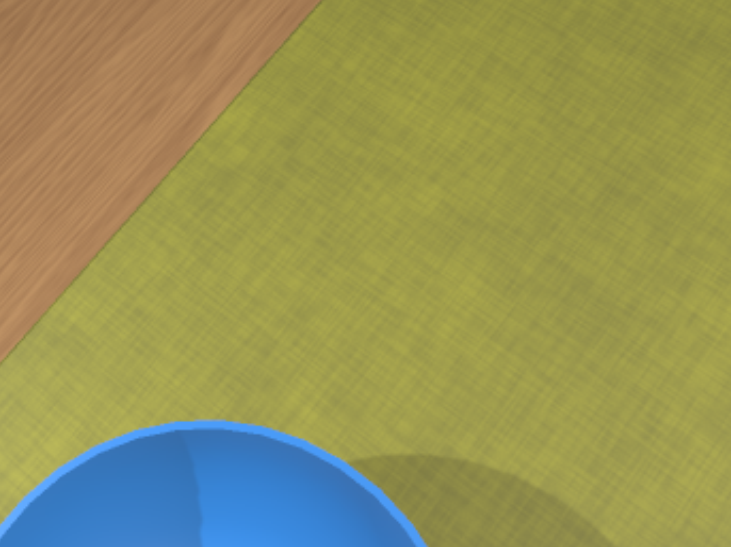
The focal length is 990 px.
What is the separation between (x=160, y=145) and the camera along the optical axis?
4.584 ft

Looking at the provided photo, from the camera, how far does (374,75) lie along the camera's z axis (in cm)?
46.9

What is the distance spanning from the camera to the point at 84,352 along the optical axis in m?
0.417

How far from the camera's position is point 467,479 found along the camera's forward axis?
0.406m

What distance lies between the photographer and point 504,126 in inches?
18.16

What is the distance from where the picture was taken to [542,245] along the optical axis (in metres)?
0.442

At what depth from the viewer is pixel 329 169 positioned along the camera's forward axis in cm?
45.1

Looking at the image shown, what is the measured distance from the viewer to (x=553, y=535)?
1.312 ft

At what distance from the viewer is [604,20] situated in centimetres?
48.2
